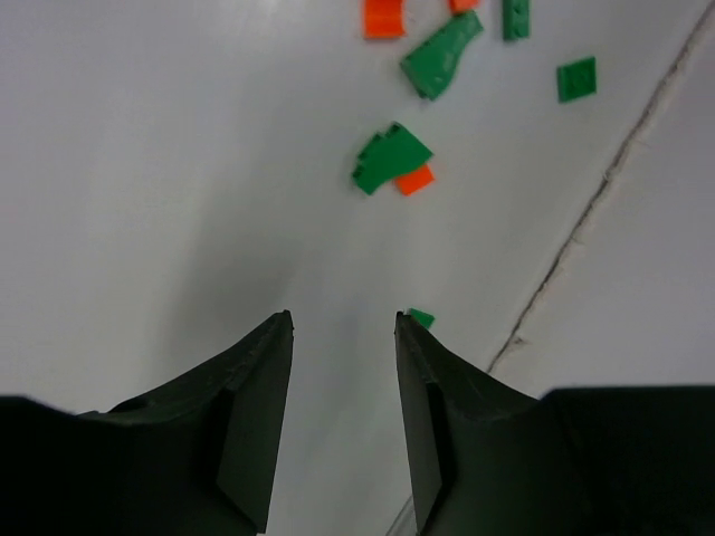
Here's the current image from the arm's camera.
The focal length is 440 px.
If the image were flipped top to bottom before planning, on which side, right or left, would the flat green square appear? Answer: right
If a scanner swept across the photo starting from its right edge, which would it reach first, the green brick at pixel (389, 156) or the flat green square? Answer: the flat green square
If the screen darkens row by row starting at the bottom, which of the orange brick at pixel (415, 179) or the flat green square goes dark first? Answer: the orange brick
